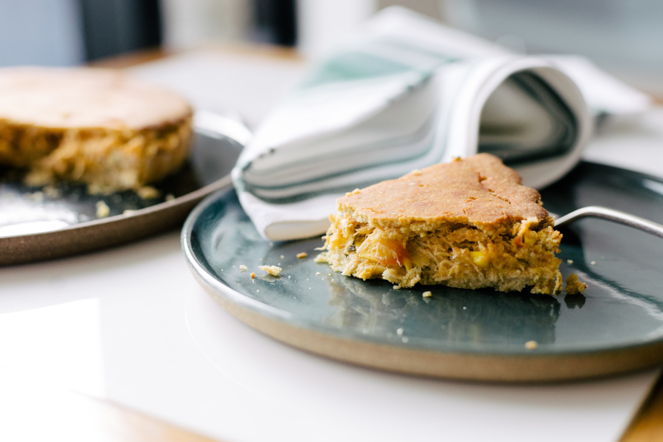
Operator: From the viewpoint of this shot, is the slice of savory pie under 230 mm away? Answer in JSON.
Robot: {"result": false}
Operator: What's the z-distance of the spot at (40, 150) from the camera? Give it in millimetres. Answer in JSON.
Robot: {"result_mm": 508}
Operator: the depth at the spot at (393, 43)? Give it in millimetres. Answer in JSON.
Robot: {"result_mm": 584}
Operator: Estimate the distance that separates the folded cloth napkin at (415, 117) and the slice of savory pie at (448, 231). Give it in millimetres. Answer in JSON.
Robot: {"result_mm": 136}
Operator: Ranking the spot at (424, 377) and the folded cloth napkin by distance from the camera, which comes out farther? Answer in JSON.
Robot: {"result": "folded cloth napkin"}
